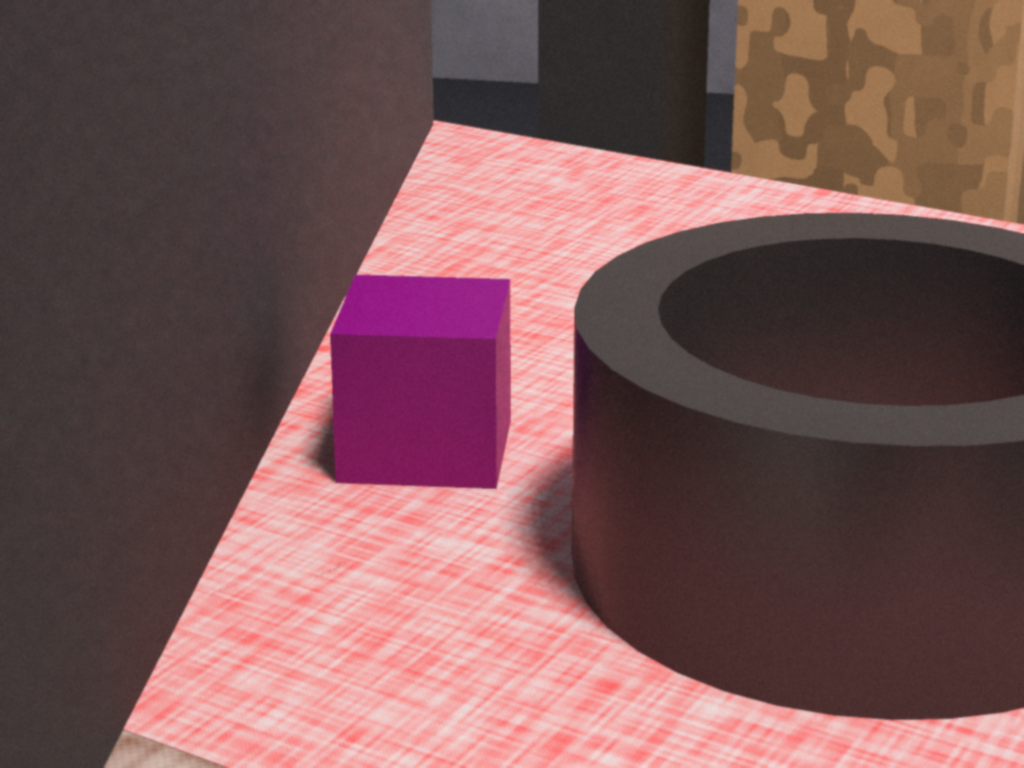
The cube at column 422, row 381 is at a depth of 41 cm.
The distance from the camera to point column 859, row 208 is 57 cm.
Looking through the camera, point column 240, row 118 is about 40 cm away.
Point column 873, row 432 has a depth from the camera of 33 cm.
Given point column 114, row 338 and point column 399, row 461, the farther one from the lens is point column 399, row 461.
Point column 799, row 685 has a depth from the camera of 35 cm.
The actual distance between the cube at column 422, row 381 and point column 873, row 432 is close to 11 cm.
